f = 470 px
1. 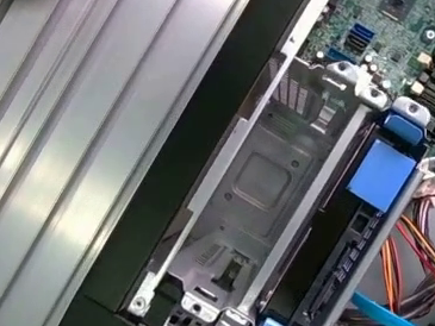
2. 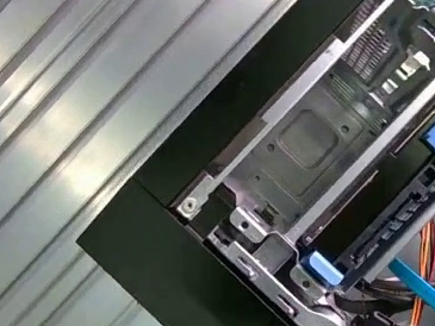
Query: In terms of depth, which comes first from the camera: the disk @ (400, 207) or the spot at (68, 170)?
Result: the disk @ (400, 207)
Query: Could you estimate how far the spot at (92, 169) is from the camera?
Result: 37.7 cm
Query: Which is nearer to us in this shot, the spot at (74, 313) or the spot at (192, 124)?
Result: the spot at (192, 124)
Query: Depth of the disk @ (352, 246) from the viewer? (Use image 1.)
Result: 20.5 cm
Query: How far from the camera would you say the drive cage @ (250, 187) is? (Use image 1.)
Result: 36.1 cm
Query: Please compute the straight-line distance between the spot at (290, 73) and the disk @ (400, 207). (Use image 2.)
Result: 7.4 cm
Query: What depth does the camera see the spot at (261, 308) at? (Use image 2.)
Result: 18.3 cm
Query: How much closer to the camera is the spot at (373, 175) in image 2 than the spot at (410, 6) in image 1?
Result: 13.8 cm
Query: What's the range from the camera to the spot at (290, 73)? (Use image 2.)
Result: 18.4 cm
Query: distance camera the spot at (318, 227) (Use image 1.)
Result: 20.6 cm
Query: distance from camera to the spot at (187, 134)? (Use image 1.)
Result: 19.5 cm
